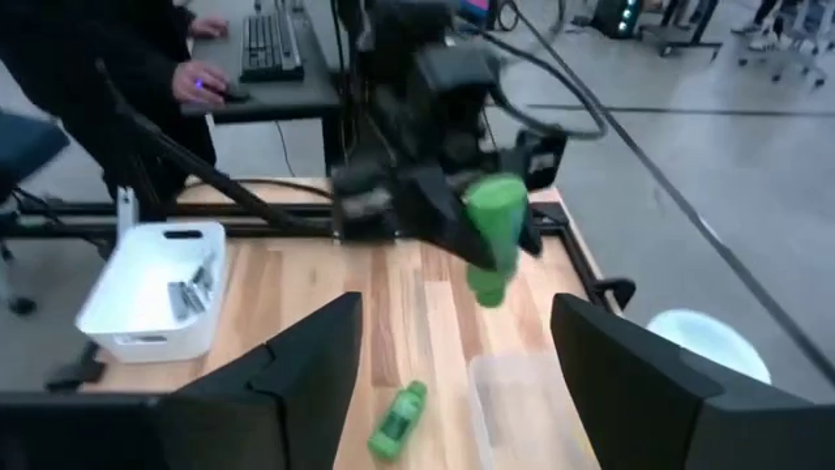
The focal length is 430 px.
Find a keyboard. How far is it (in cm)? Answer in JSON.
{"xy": [270, 59], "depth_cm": 107.8}
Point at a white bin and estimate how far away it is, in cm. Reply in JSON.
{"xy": [125, 319], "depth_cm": 57.4}
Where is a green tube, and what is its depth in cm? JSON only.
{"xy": [497, 195], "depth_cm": 25.9}
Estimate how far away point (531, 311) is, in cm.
67.7
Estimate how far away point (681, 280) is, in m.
2.004
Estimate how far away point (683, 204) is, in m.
2.474
